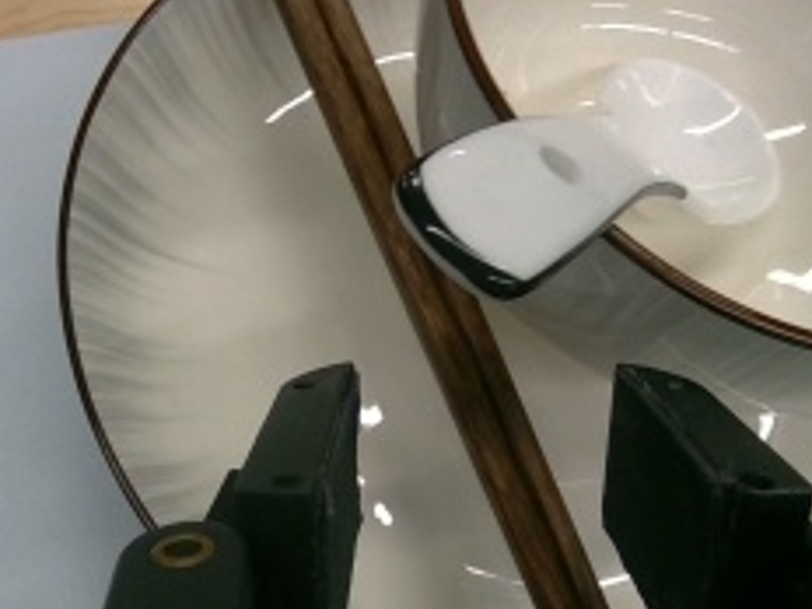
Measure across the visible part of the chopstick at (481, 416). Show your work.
Real size ≈ 1.1 cm
Opposite edges: (460, 426), (518, 401)
Apparent size = √((518 − 460)² + (426 − 401)²) = 63 px
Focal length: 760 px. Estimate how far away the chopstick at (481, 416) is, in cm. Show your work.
Depth = focal length × real size / apparent size = 760 × 1.1 / 63 = 13.3 cm
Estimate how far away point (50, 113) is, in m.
0.17
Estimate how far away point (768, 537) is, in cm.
7.6
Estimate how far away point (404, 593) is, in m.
0.14
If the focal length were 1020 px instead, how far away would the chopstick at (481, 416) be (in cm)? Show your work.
Depth = focal length × real size / apparent size = 1020 × 1.1 / 63 = 17.8 cm
